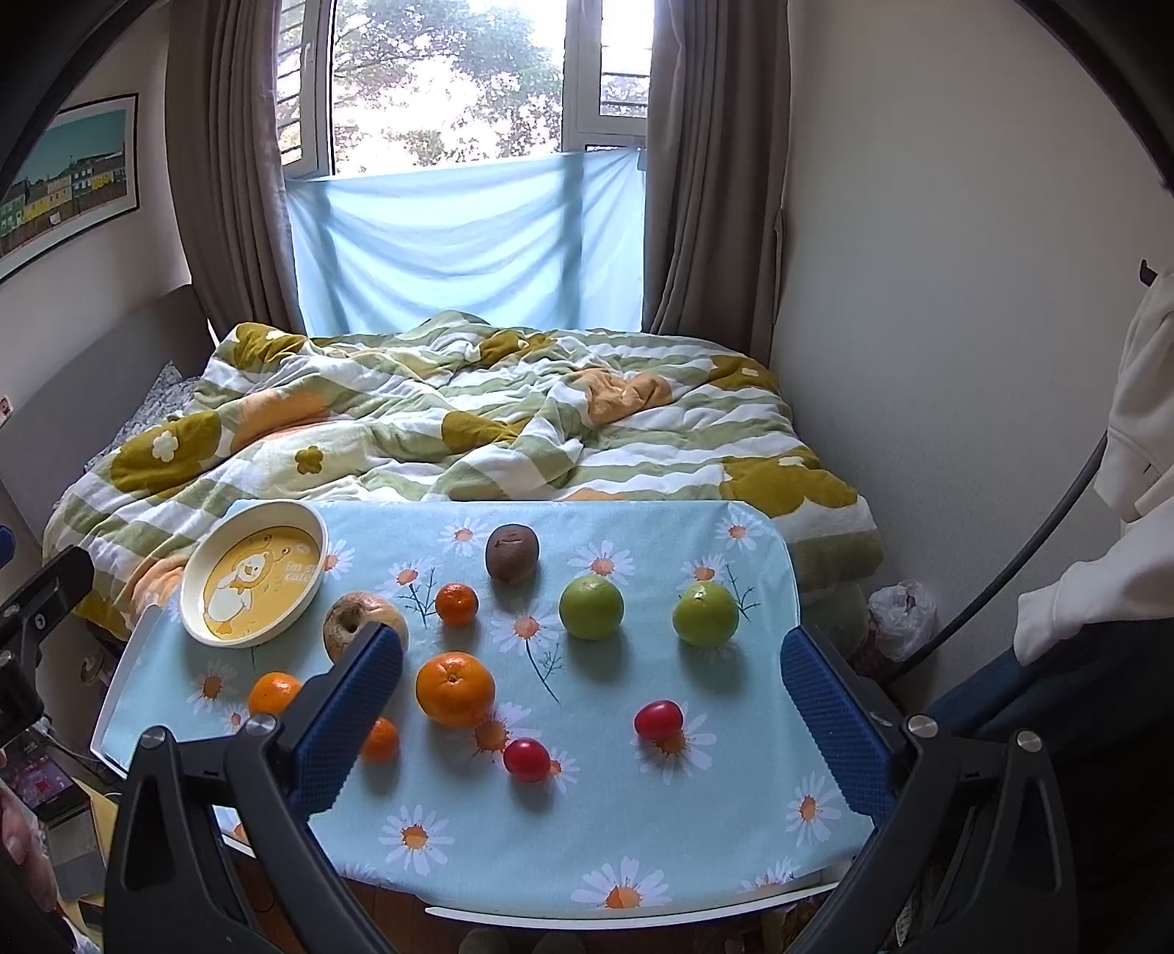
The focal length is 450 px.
<question>How wide is the brown fruit located at (511, 548), for grasping purposes?</question>
<answer>1.9 inches</answer>
<question>Find the distance between the light blue daisy cloth and the camera.</question>
<answer>10.0 inches</answer>
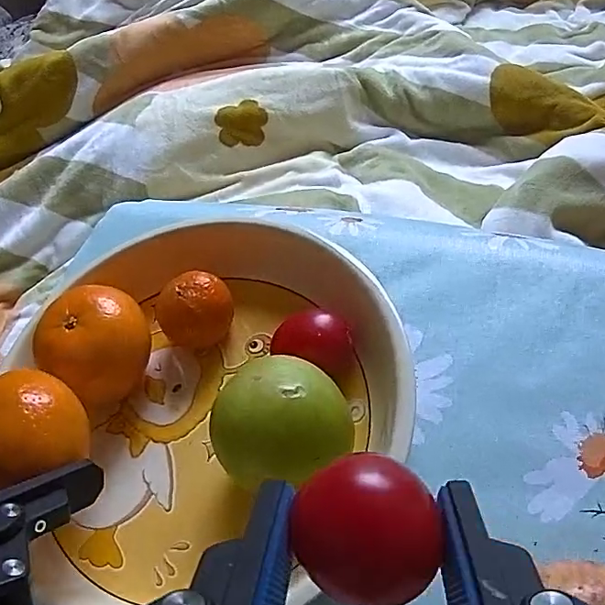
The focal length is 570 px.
<question>How wide is the red tomato located at (367, 532), for grasping purposes?</question>
<answer>1.1 inches</answer>
<question>Find the distance between the red tomato located at (367, 532) and the camera.</question>
<answer>4.0 inches</answer>
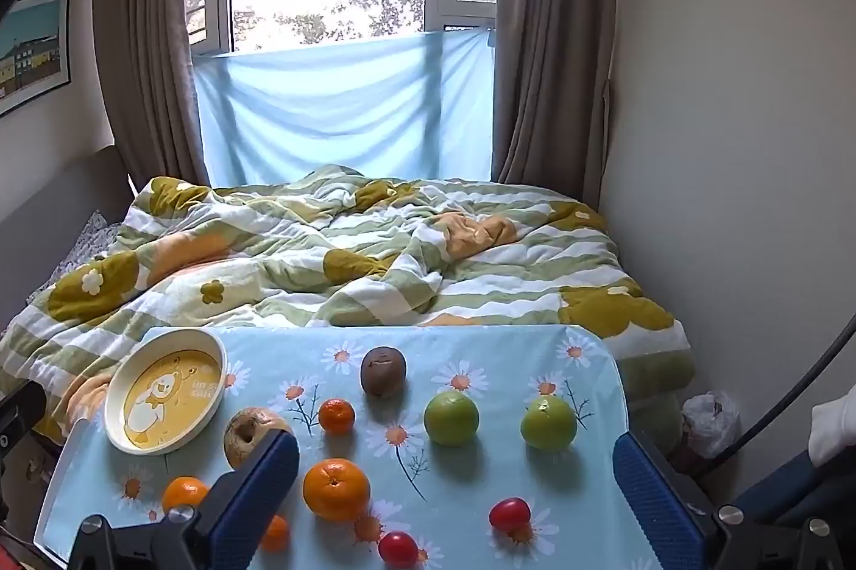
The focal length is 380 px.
<question>Find the distance between the brown fruit located at (382, 367) and the camera.</question>
<answer>15.4 inches</answer>
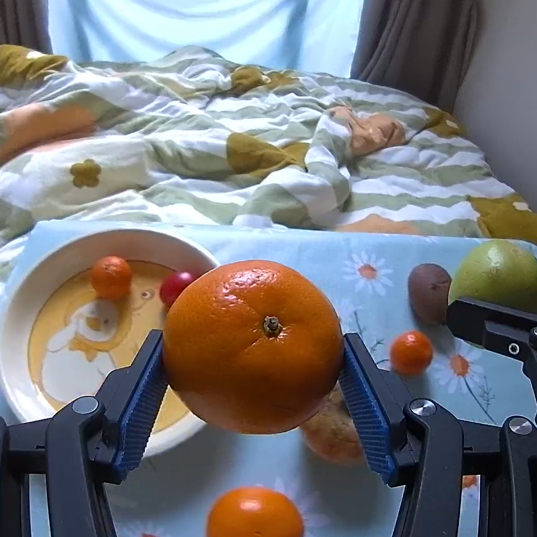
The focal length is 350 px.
<question>Find the distance between the small orange fruit located at (256, 528) and the camera.</question>
<answer>5.8 inches</answer>
